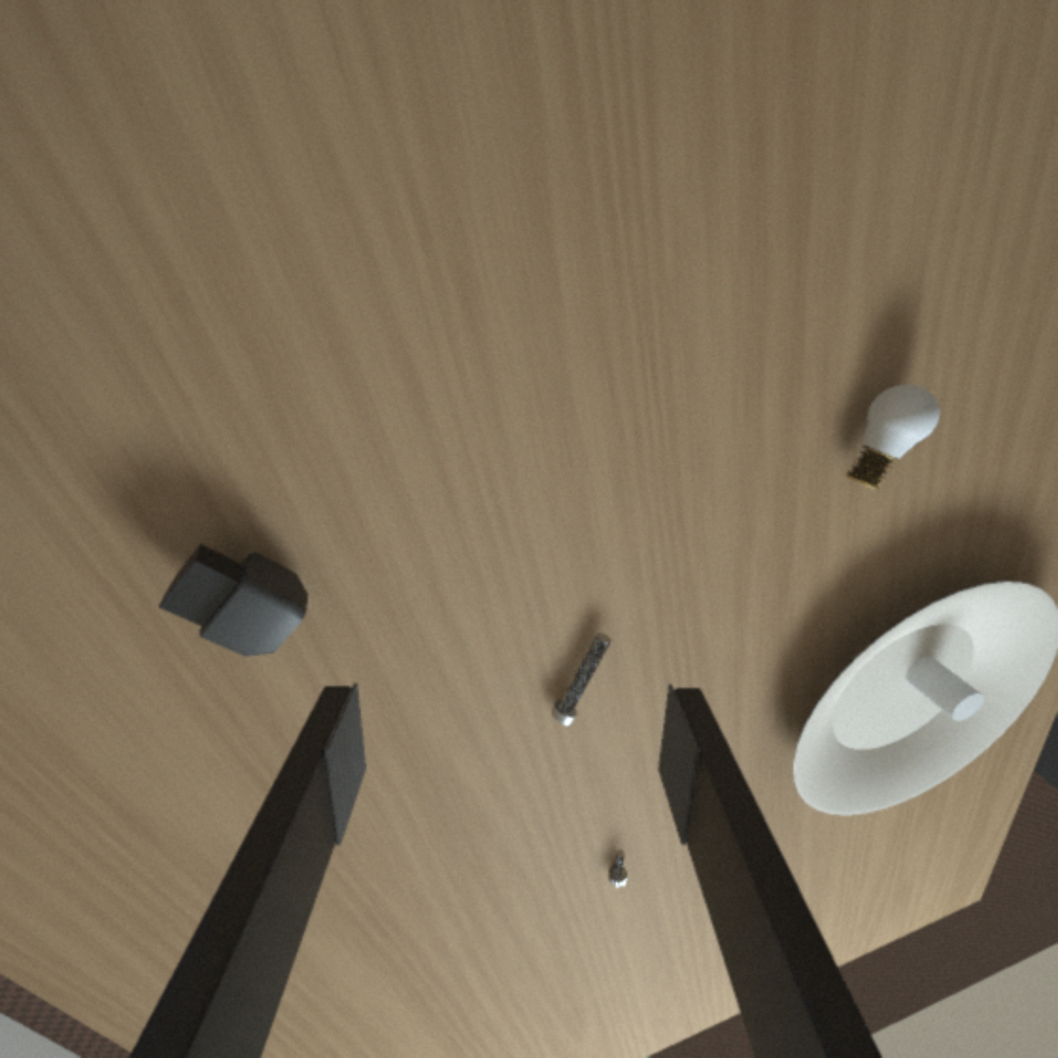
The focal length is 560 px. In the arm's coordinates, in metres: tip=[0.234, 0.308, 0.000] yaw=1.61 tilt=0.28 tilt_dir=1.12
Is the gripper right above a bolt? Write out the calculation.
Bolt: pixel (580, 681)
Going straight down, the gripper lands at: (452, 536)
Offset right in the image ~ 0.045 m
Offset up in the image ~ -0.063 m
Image right, in the arm's axes = (cos(yaw), sin(yaw)) = (cos(1.61), sin(1.61)) = (-0.039, 0.999)
Image up, in the arm's axes = (-sin(yaw), cos(yaw)) = (-0.999, -0.039)
Move = offset right * image right + offset up * image up = 0.045 * (-0.039, 0.999) + (-0.063) * (-0.999, -0.039) = (0.061, 0.047) m
Goal = tip + move = (0.234, 0.308) + (0.061, 0.047) = (0.295, 0.355) m
Length of the move = sqrt(0.061**2 + 0.047**2) = 0.077 m
Lined up (within 0.02 m)? 0.077 >= 0.02, so no
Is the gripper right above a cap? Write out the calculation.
Cap: pixel (945, 688)
Going straight down, the gripper lands at: (452, 536)
Offset right in the image ~ 0.214 m
Offset up in the image ~ -0.092 m
Image right, in the arm's axes = (cos(yaw), sin(yaw)) = (cos(1.61), sin(1.61)) = (-0.039, 0.999)
Image up, in the arm's axes = (-sin(yaw), cos(yaw)) = (-0.999, -0.039)
Move = offset right * image right + offset up * image up = 0.214 * (-0.039, 0.999) + (-0.092) * (-0.999, -0.039) = (0.084, 0.217) m
Goal = tip + move = (0.234, 0.308) + (0.084, 0.217) = (0.318, 0.525) m
Length of the move = sqrt(0.084**2 + 0.217**2) = 0.233 m
Lined up (within 0.02 m)? 0.233 >= 0.02, so no
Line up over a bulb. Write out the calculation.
Bulb: pixel (894, 429)
Going straight down, the gripper lands at: (452, 536)
Offset right in the image ~ 0.141 m
Offset up in the image ~ 0.029 m
Image right, in the arm's axes = (cos(yaw), sin(yaw)) = (cos(1.61), sin(1.61)) = (-0.039, 0.999)
Image up, in the arm's axes = (-sin(yaw), cos(yaw)) = (-0.999, -0.039)
Move = offset right * image right + offset up * image up = 0.141 * (-0.039, 0.999) + 0.029 * (-0.999, -0.039) = (-0.034, 0.140) m
Goal = tip + move = (0.234, 0.308) + (-0.034, 0.140) = (0.200, 0.448) m
Length of the move = sqrt((-0.034)**2 + 0.140**2) = 0.144 m
Lined up already (within 0.02 m)? 0.144 >= 0.02, so no
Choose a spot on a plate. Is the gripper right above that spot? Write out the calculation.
Plate: pixel (898, 724)
Going straight down, the gripper lands at: (452, 536)
Offset right in the image ~ 0.223 m
Offset up in the image ~ -0.136 m
Image right, in the arm's axes = (cos(yaw), sin(yaw)) = (cos(1.61), sin(1.61)) = (-0.039, 0.999)
Image up, in the arm's axes = (-sin(yaw), cos(yaw)) = (-0.999, -0.039)
Move = offset right * image right + offset up * image up = 0.223 * (-0.039, 0.999) + (-0.136) * (-0.999, -0.039) = (0.127, 0.228) m
Goal = tip + move = (0.234, 0.308) + (0.127, 0.228) = (0.361, 0.536) m
Length of the move = sqrt(0.127**2 + 0.228**2) = 0.261 m
Lined up (within 0.02 m)? 0.261 >= 0.02, so no
